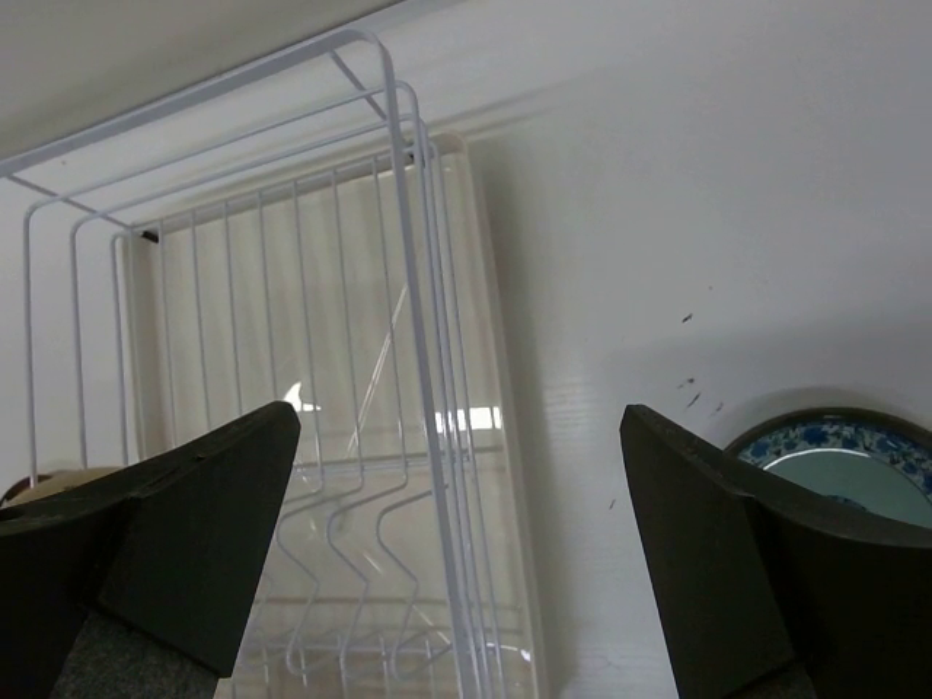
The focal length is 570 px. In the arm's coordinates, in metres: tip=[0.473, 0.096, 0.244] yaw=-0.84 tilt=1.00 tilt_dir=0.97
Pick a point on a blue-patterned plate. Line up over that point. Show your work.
Blue-patterned plate: at (865, 459)
Going straight down, the gripper lands at: (598, 404)
Offset right in the image ~ 0.143 m
Offset up in the image ~ -0.029 m
Image right, in the arm's axes = (cos(yaw), sin(yaw)) = (cos(-0.84), sin(-0.84)) = (0.667, -0.745)
Image up, in the arm's axes = (-sin(yaw), cos(yaw)) = (0.745, 0.667)
Move = offset right * image right + offset up * image up = 0.143 * (0.667, -0.745) + (-0.029) * (0.745, 0.667) = (0.074, -0.126) m
Goal = tip + move = (0.473, 0.096) + (0.074, -0.126) = (0.547, -0.030) m
Distance to move = sqrt(0.074**2 + (-0.126)**2) = 0.146 m
Lined up before moving (within 0.02 m)? 0.146 >= 0.02, so no
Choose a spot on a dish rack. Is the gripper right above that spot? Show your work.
Dish rack: at (296, 255)
Going straight down, the gripper lands at: (598, 404)
Offset right in the image ~ -0.208 m
Offset up in the image ~ 0.106 m
Image right, in the arm's axes = (cos(yaw), sin(yaw)) = (cos(-0.84), sin(-0.84)) = (0.667, -0.745)
Image up, in the arm's axes = (-sin(yaw), cos(yaw)) = (0.745, 0.667)
Move = offset right * image right + offset up * image up = -0.208 * (0.667, -0.745) + 0.106 * (0.745, 0.667) = (-0.060, 0.226) m
Goal = tip + move = (0.473, 0.096) + (-0.060, 0.226) = (0.413, 0.322) m
Distance to move = sqrt((-0.060)**2 + 0.226**2) = 0.234 m
Lined up (within 0.02 m)? 0.234 >= 0.02, so no
